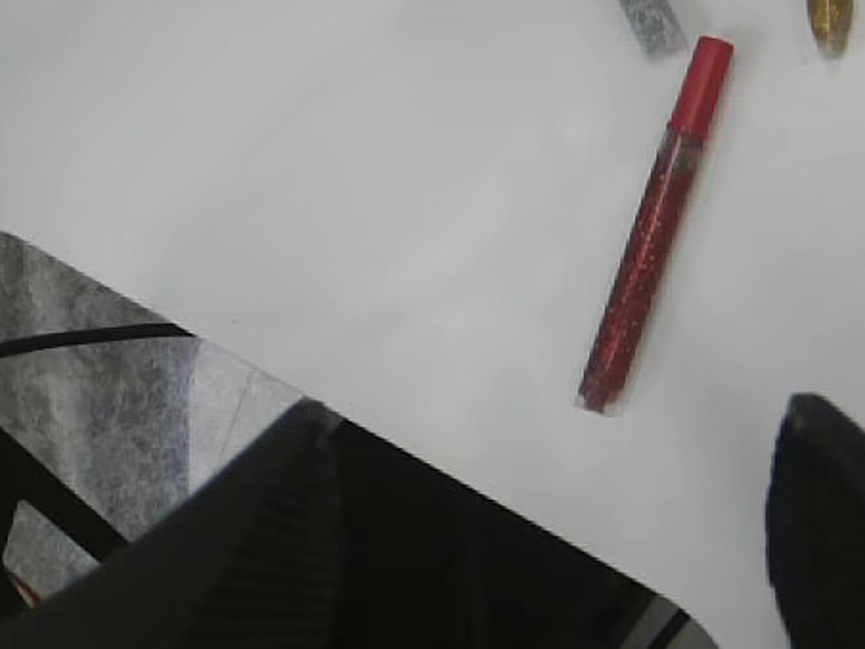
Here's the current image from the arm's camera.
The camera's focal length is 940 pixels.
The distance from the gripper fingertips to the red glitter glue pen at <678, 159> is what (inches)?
7.8
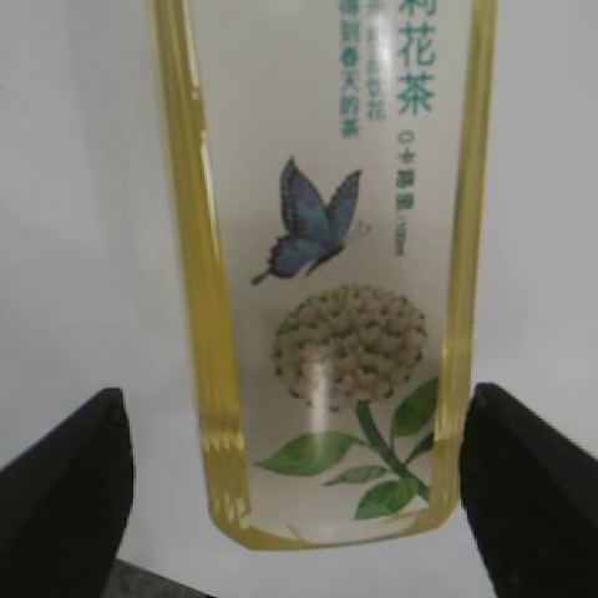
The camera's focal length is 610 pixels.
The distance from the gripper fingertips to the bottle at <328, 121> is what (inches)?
2.2
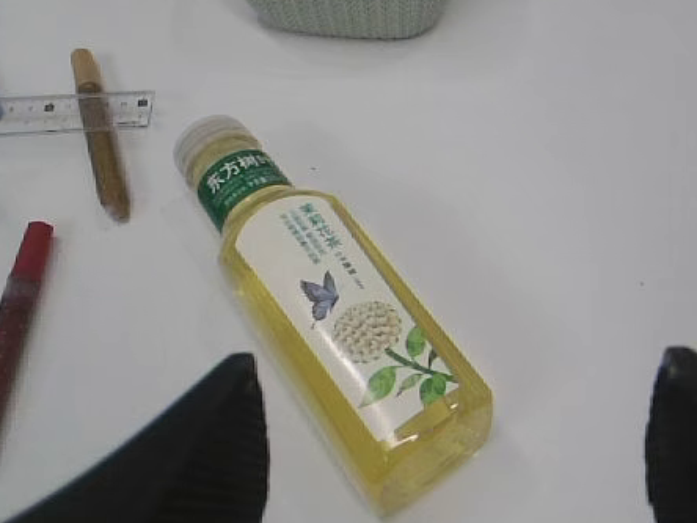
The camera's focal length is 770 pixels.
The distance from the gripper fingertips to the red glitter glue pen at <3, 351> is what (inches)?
12.2
